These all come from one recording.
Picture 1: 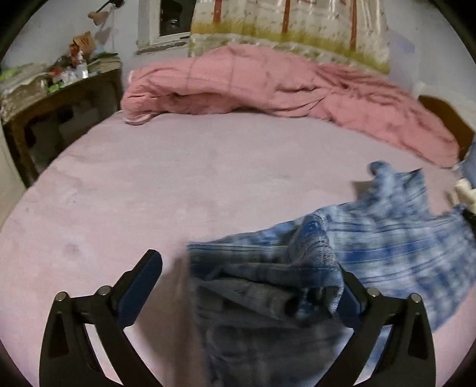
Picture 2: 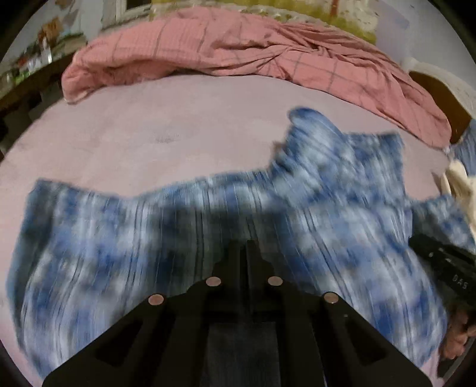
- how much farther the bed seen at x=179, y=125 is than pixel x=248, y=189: 68 millimetres
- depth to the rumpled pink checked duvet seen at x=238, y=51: 393 millimetres
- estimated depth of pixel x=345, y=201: 141 millimetres
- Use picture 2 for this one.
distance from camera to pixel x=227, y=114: 249 millimetres
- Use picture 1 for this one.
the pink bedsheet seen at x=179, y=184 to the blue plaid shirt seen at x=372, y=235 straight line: 264 millimetres
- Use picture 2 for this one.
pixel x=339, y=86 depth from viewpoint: 402 millimetres
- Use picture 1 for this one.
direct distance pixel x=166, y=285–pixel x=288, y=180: 216 millimetres
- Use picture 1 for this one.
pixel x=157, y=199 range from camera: 222 millimetres
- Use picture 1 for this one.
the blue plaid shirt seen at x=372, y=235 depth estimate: 176 millimetres
